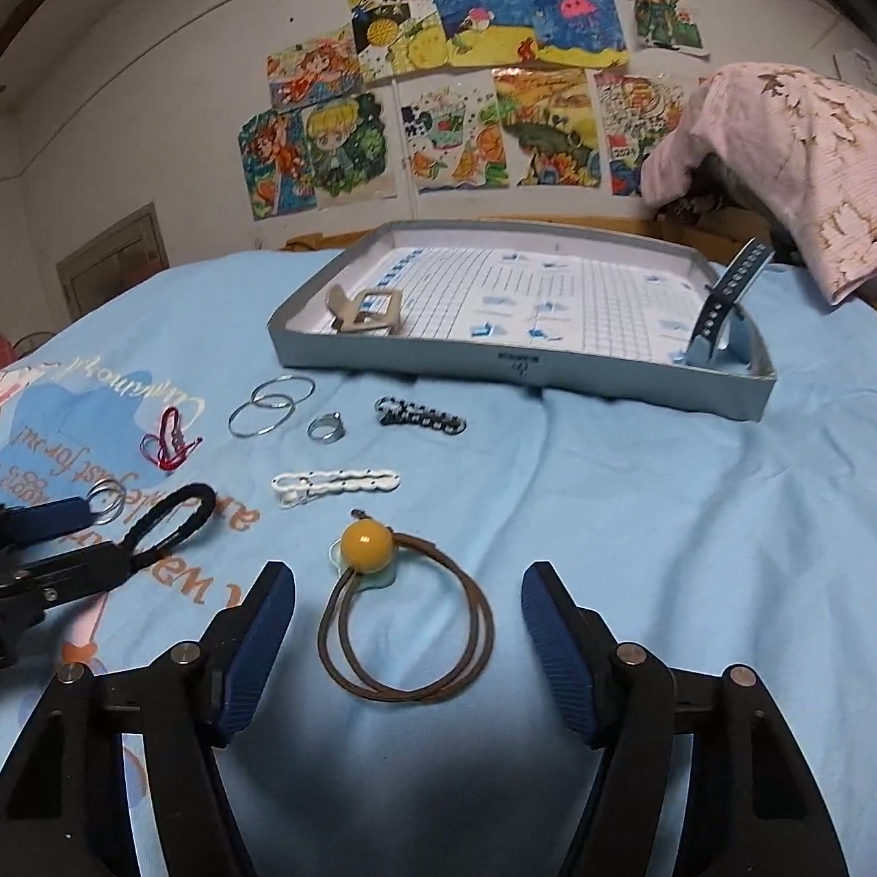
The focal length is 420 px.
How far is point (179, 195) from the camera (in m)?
1.165
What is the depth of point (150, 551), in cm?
15.3
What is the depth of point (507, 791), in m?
0.078
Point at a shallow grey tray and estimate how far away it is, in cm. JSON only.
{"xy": [729, 393], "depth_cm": 18.4}
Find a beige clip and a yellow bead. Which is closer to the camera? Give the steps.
Beige clip: at (353, 319), depth ~ 27.3 cm
Yellow bead: at (364, 542), depth ~ 13.3 cm
Depths: 13.3 < 27.3
Closer: yellow bead
